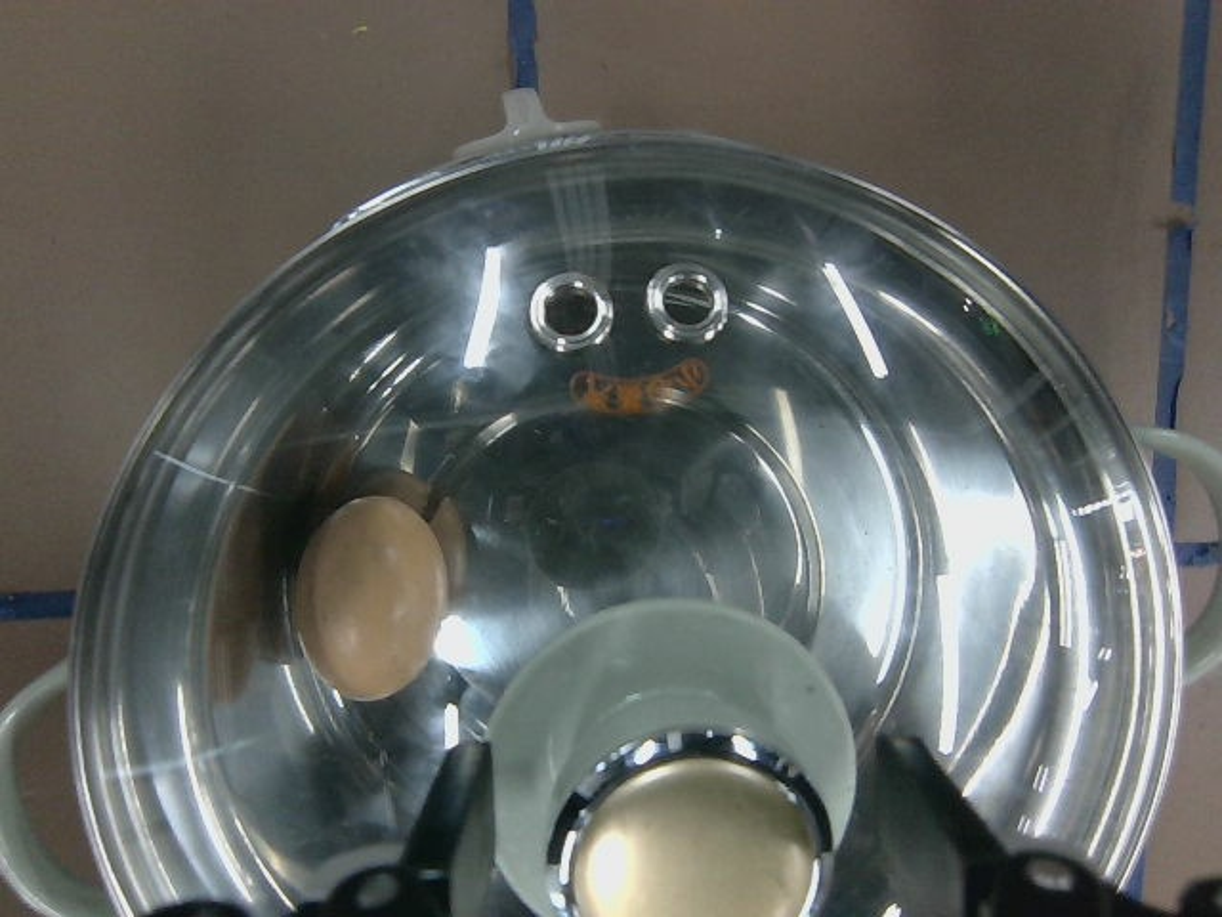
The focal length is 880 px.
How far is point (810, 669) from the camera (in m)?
0.166
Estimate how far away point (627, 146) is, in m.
0.192
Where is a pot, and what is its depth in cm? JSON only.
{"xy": [673, 363], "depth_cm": 27.0}
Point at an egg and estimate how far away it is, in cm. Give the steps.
Location: (371, 591)
Opposite edges: (339, 693), (398, 499)
Apparent size = sqrt((398 - 339)**2 + (693 - 499)**2) = 203 px
True size ~ 5.7 cm
Depth = focal length * true size / apparent size = 880 * 5.7 / 203 = 24.7 cm
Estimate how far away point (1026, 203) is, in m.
0.320
